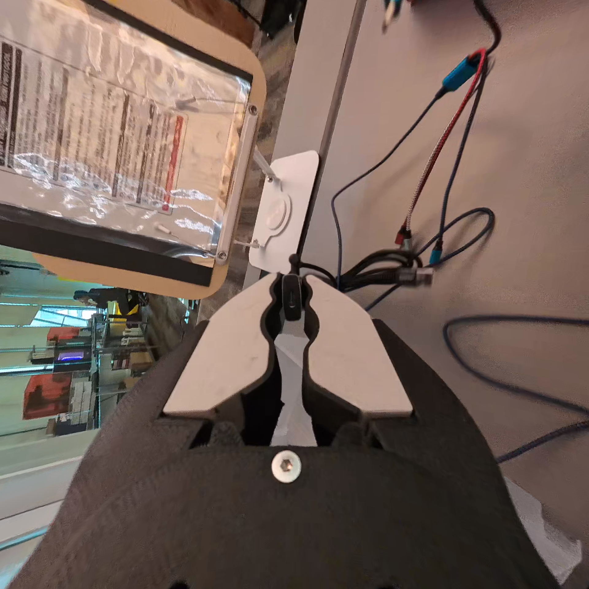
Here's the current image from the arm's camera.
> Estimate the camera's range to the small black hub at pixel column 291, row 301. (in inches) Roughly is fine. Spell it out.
Five inches
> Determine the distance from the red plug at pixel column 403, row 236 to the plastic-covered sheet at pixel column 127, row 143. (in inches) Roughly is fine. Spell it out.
Fourteen inches
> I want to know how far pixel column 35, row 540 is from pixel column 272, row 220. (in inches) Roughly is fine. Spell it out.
One hundred thirty-five inches
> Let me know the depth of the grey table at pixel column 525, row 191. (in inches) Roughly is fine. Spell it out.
Eight inches
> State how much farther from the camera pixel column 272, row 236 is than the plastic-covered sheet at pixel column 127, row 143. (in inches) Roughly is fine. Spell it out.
Eight inches
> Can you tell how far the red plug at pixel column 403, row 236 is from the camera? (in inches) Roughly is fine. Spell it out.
Eleven inches
